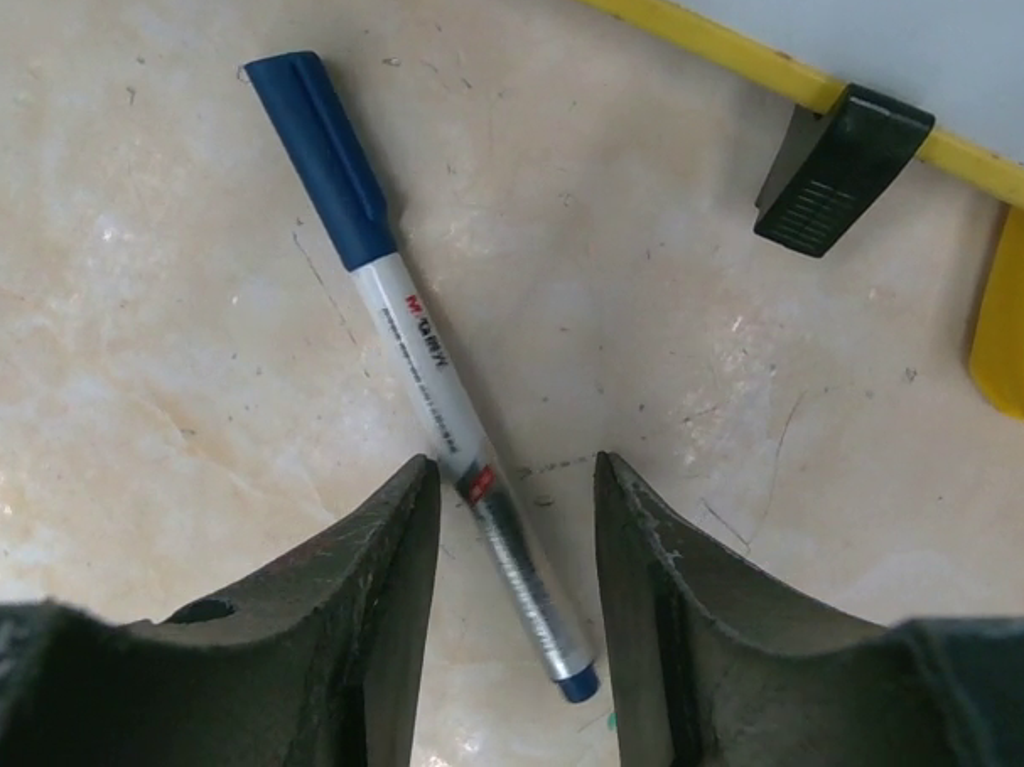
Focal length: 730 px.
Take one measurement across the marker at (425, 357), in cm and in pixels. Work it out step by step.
Real span ~ 14.1 cm
Opposite edges: (278, 56), (592, 695)
Span in pixels = sqrt((592 - 278)**2 + (695 - 56)**2) = 712 px
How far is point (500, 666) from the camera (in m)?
0.162
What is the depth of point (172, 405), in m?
0.152
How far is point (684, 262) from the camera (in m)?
0.142
